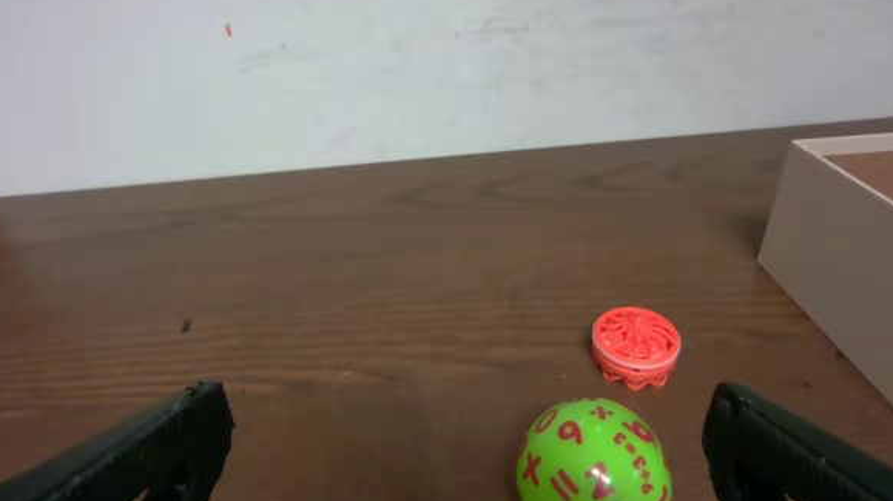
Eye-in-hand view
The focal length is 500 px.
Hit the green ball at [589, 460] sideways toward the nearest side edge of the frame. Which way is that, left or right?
Right
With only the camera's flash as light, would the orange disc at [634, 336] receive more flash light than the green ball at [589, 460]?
No
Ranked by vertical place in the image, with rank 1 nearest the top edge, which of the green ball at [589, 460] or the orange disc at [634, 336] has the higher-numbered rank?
The green ball
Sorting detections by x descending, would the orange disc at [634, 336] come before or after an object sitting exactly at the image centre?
Before
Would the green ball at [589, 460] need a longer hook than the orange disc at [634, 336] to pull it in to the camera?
No
